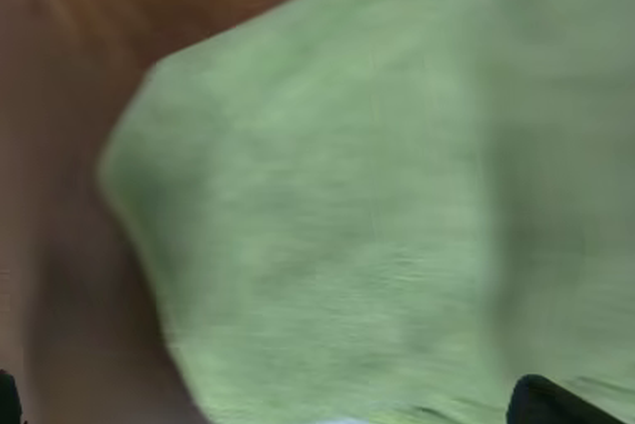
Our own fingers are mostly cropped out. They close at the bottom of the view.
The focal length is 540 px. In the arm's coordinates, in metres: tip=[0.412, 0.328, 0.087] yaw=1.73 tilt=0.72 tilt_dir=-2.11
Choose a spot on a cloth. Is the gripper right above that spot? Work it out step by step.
Cloth: pixel (449, 177)
Where the gripper would land: (417, 334)
Offset right in the image ~ 0.009 m
Offset up in the image ~ 0.049 m
Image right, in the arm's axes = (cos(yaw), sin(yaw)) = (cos(1.73), sin(1.73)) = (-0.159, 0.987)
Image up, in the arm's axes = (-sin(yaw), cos(yaw)) = (-0.987, -0.159)
Move = offset right * image right + offset up * image up = 0.009 * (-0.159, 0.987) + 0.049 * (-0.987, -0.159) = (-0.050, 0.001) m
New position = tip + move = (0.412, 0.328) + (-0.050, 0.001) = (0.362, 0.329) m
Distance to move = sqrt((-0.050)**2 + 0.001**2) = 0.050 m
Lined up (within 0.02 m)? 0.050 >= 0.02, so no
